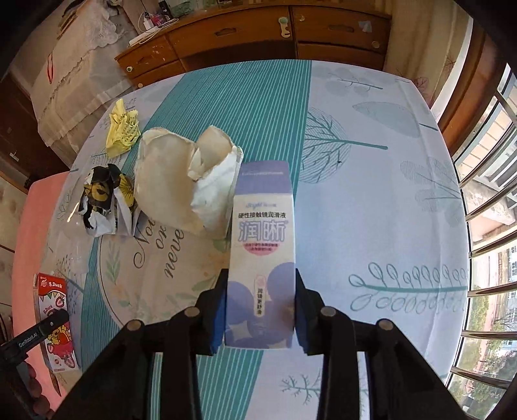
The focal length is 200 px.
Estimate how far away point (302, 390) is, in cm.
10.4
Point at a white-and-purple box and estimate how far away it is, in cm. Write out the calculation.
Location: (263, 252)
Opposite edges: (230, 253), (294, 255)
Span in the image = √((294 − 230)² + (255 − 253)²) = 64 px
Physical span ≈ 3.3 cm
Distance from the camera = focal length × physical span ÷ span in the image = 200 × 3.3 ÷ 64 = 10.3 cm
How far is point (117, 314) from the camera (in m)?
0.15
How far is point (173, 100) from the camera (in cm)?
24.4
